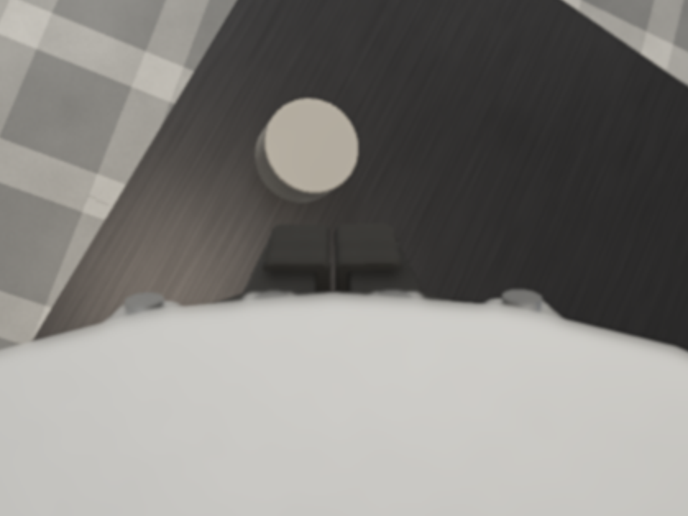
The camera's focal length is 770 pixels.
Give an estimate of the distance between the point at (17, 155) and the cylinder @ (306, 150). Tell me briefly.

Approximately 10.1 cm.

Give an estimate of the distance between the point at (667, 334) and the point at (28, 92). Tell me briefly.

Approximately 27.5 cm.

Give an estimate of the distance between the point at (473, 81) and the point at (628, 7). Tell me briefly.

Approximately 8.9 cm.

